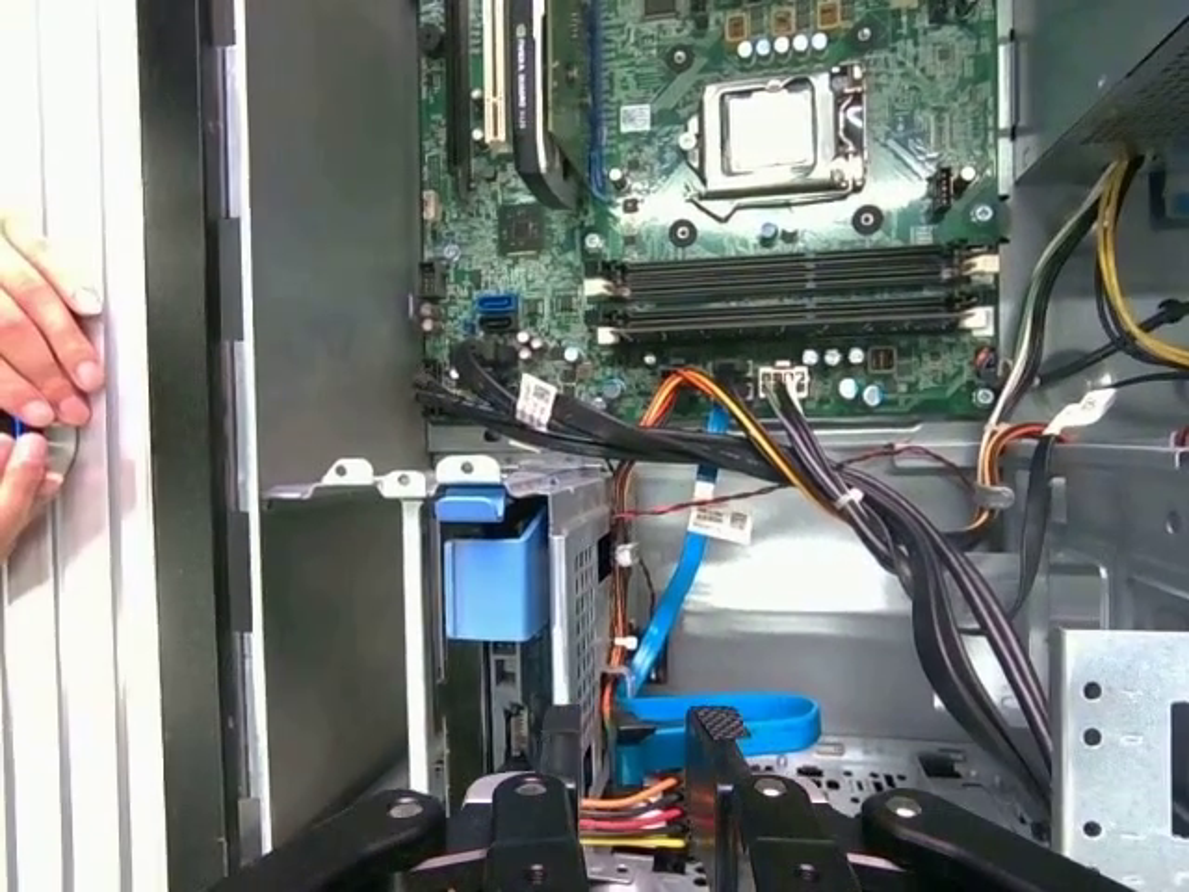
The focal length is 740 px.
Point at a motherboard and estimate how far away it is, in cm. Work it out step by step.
Position in the image: (740, 190)
Edges: (422, 210), (1002, 210)
Apparent size = 1002 - 422 = 580 px
Actual size ≈ 24.7 cm
Distance = focal length · actual size / apparent size = 740 · 24.7 / 580 = 31.5 cm
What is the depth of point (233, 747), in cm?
19.4
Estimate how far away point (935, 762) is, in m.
0.313
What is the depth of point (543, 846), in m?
0.095
